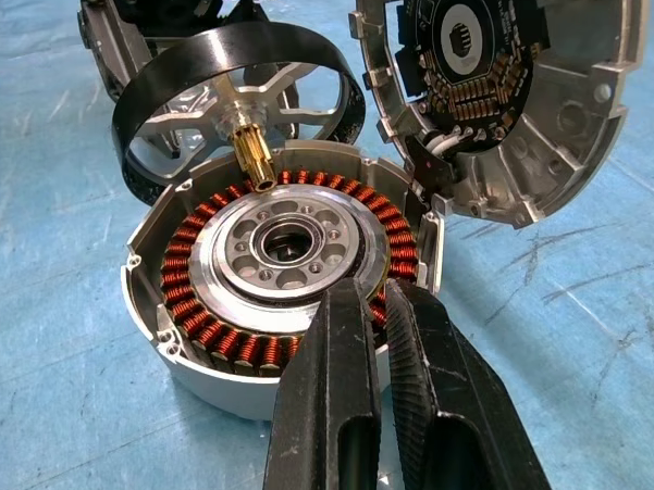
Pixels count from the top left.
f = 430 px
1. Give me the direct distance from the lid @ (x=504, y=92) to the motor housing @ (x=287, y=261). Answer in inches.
It's about 3.0 inches.
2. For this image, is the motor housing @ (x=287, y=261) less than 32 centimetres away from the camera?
Yes
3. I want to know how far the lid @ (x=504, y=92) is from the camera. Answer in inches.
Roughly 3.8 inches.
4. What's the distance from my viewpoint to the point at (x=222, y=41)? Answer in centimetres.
Estimated at 11.1 centimetres.
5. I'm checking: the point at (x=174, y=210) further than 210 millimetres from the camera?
No
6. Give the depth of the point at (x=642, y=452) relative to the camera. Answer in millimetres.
Looks like 114 millimetres.
